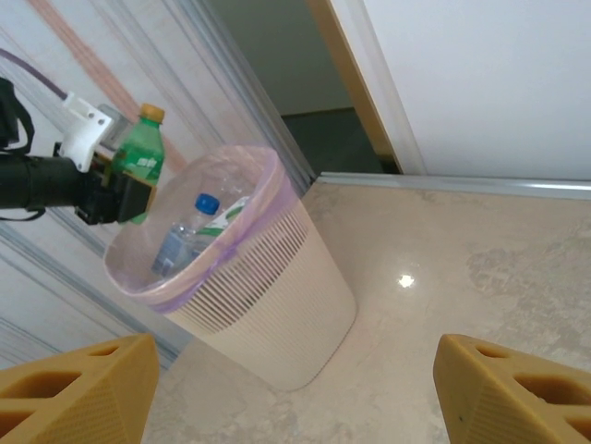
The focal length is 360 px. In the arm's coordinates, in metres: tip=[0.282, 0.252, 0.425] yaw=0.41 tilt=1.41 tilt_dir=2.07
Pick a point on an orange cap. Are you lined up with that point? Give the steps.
Orange cap: at (150, 113)
Where the gripper would land if lowered vertically: below the image
Offset right in the image ≈ -0.199 m
Offset up in the image ≈ 0.377 m
Image right, in the arm's axes = (cos(yaw), sin(yaw)) = (cos(0.41), sin(0.41)) = (0.917, 0.399)
Image up, in the arm's axes = (-sin(yaw), cos(yaw)) = (-0.399, 0.917)
Move = offset right × image right + offset up × image up = -0.199 × (0.917, 0.399) + 0.377 × (-0.399, 0.917) = (-0.333, 0.266) m
Goal = tip + move = (0.282, 0.252) + (-0.333, 0.266) = (-0.051, 0.518) m
Distance to move = √((-0.333)² + 0.266²) = 0.426 m
Lined up (within 0.02 m)? 0.426 ≥ 0.02, so no
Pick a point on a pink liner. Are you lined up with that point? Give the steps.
Pink liner: at (268, 185)
Where the gripper would land if lowered vertically: below the image
Offset right in the image ≈ -0.095 m
Offset up in the image ≈ 0.294 m
Image right, in the arm's axes = (cos(yaw), sin(yaw)) = (cos(0.41), sin(0.41)) = (0.917, 0.399)
Image up, in the arm's axes = (-sin(yaw), cos(yaw)) = (-0.399, 0.917)
Move = offset right × image right + offset up × image up = -0.095 × (0.917, 0.399) + 0.294 × (-0.399, 0.917) = (-0.204, 0.232) m
Goal = tip + move = (0.282, 0.252) + (-0.204, 0.232) = (0.078, 0.484) m
Distance to move = √((-0.204)² + 0.232²) = 0.309 m
Lined up (within 0.02 m)? 0.309 ≥ 0.02, so no
